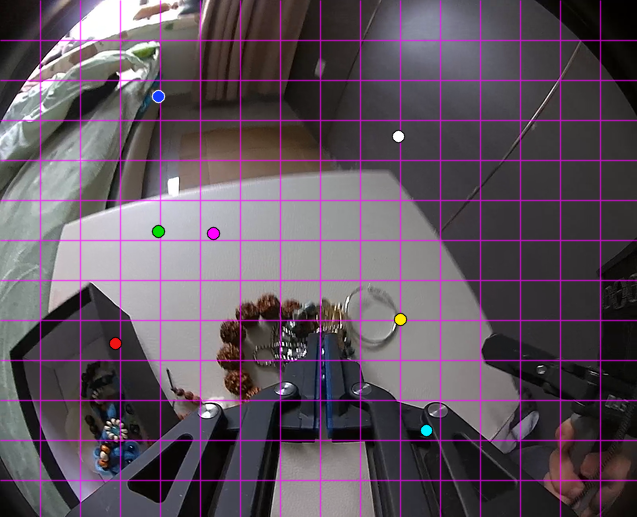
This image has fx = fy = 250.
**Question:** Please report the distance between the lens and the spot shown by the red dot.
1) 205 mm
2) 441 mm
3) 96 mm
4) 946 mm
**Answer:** 3

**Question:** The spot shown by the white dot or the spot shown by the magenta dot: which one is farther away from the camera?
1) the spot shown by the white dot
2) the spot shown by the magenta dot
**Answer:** 1

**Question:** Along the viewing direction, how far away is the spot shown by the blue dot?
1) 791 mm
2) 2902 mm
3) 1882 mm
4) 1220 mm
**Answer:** 1

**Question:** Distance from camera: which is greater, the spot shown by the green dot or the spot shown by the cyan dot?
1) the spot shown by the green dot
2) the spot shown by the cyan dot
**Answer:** 1

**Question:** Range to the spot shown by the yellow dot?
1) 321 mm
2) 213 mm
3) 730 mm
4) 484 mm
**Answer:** 2

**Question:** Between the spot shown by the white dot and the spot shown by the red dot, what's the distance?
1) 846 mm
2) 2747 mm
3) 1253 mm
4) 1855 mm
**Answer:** 1

